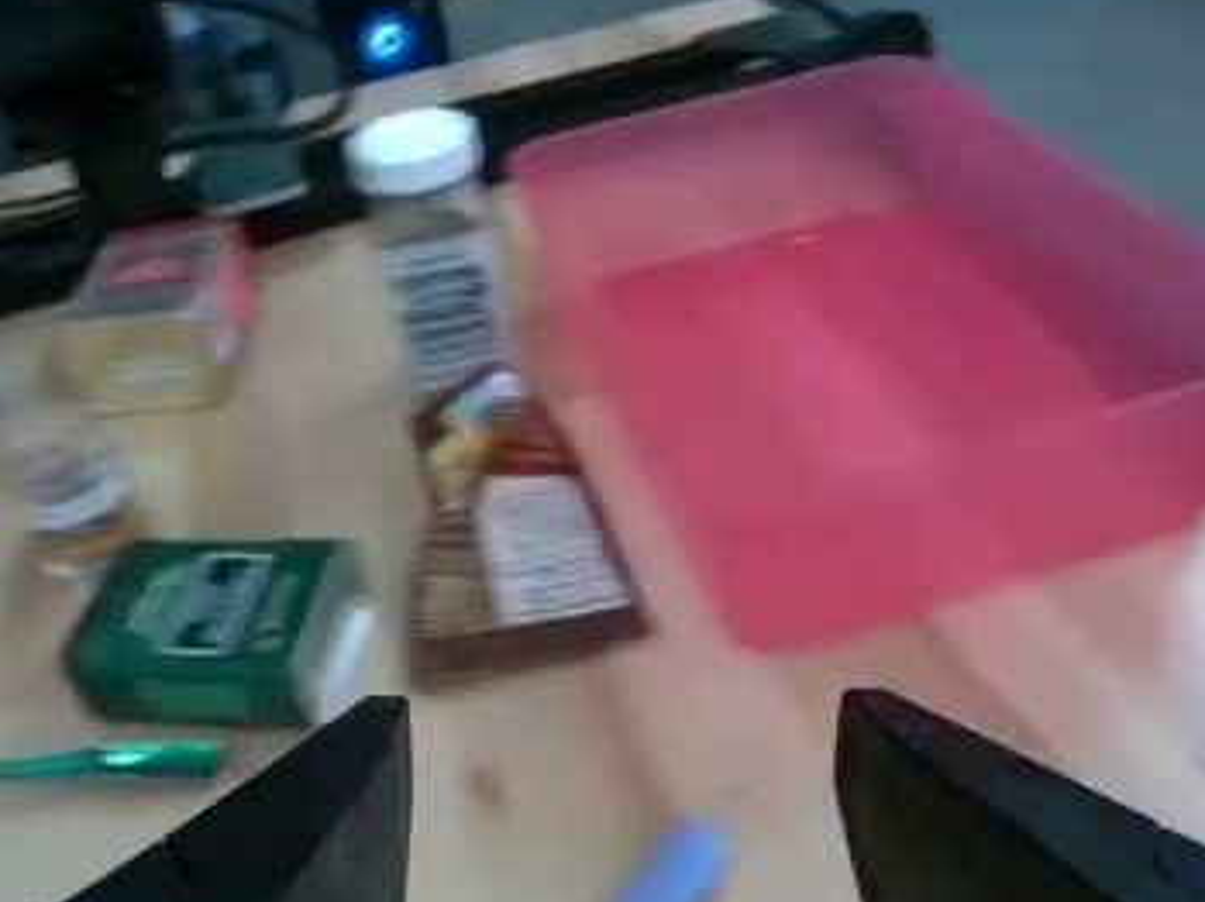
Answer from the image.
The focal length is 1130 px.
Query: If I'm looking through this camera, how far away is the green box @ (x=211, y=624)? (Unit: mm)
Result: 353
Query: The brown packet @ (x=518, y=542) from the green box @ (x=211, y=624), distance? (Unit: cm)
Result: 10.7
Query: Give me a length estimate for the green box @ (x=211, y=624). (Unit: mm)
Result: 93
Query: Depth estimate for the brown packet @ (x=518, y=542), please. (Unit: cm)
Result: 39.5
